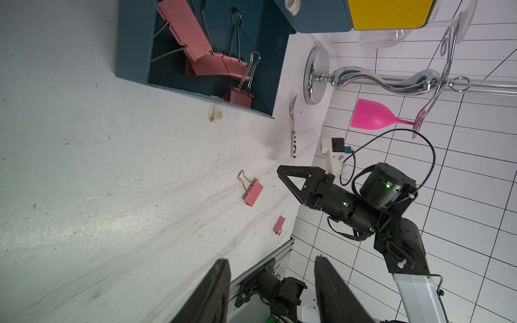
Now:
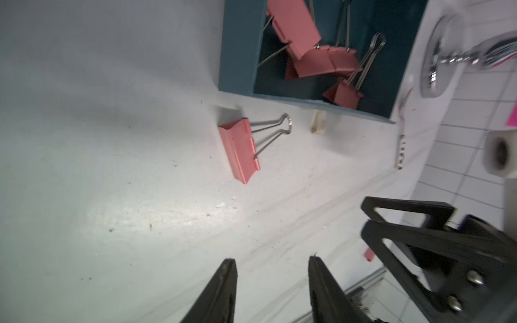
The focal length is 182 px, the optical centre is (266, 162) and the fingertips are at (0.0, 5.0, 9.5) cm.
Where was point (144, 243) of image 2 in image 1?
[25, 224]
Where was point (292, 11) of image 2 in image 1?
[185, 20]
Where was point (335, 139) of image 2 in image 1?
[236, 130]
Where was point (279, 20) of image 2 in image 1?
[175, 26]
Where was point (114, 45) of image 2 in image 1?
out of view
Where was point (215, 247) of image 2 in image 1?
[118, 226]
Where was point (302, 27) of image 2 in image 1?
[194, 34]
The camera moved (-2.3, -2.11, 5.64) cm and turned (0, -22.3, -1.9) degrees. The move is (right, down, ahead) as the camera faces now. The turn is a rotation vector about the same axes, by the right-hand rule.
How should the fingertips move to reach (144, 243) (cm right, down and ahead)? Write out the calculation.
Same point in image 1: (25, 224)
Lens distortion: small
Without the rotation = (25, 224) rotated by (0, 22.3, 1.9) degrees = (157, 201)
Disparity in y = 201 - 243 = -42 px
Pixels from centre = 201 - 162 = 39 px
Depth = (focal length * move down - pixels from centre * move ahead) / disparity = (182 * (-2.11) - 39 * 5.64) / (-42) = (-384.02 - 219.96) / (-42) = -603.98 / (-42) = 14.4 cm
Right of the camera ~ -9.8 cm
Down from the camera ~ 6.0 cm
From the fingertips = (right, down, depth) - fingertips = (-9.8, 6.0, 14.4) - (0.0, 5.0, 9.5) = (-9.8, 1.0, 4.9) cm
Between the fingers? no
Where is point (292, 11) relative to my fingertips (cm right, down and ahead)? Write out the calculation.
Same point in image 1: (185, 20)
Lens distortion: small
Without the rotation = (185, 20) rotated by (0, 22.3, 1.9) degrees = (265, 30)
Disparity in x = 265 - 292 = -27 px
Pixels from centre = 265 - 266 = -1 px
Depth = (focal length * move right - pixels from centre * move ahead) / disparity = (182 * (-2.3) - (-1) * 5.64) / (-27) = (-418.6 - (-5.64)) / (-27) = -412.96 / (-27) = 15.3 cm
Right of the camera ~ 2.1 cm
Down from the camera ~ -11.9 cm
From the fingertips = (right, down, depth) - fingertips = (2.1, -11.9, 15.3) - (0.0, 5.0, 9.5) = (2.1, -16.9, 5.8) cm
Between the fingers? no
